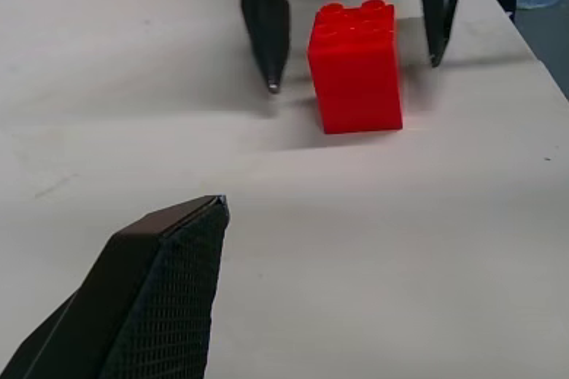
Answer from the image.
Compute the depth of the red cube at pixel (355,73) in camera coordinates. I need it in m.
0.214 m

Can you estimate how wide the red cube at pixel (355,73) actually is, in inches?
1.3 in

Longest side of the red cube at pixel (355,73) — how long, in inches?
1.9 in

